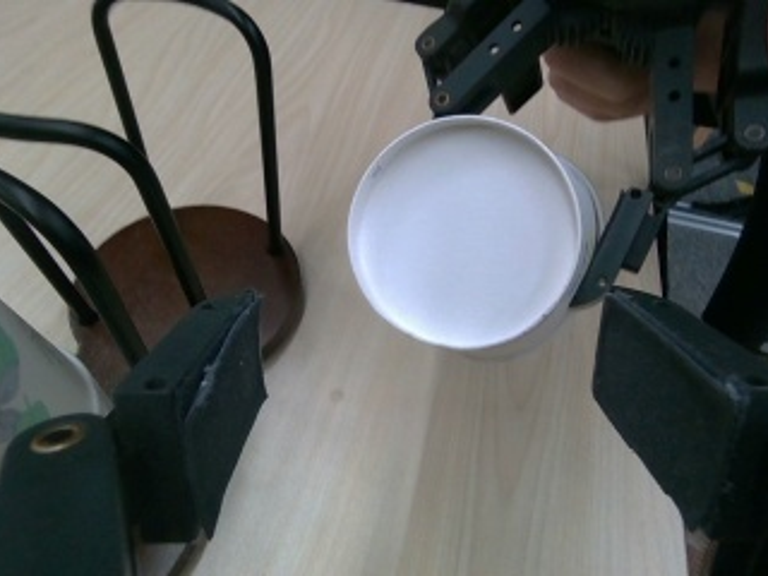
**Question:** Does the cup located at (476, 217) measure less than 1 inch from side to side? Reply YES or NO.
**Answer:** NO

**Question:** Please tell me the depth of the cup located at (476, 217) as seen from the camera. No need to be exact. Spell it out.
**Answer:** five inches

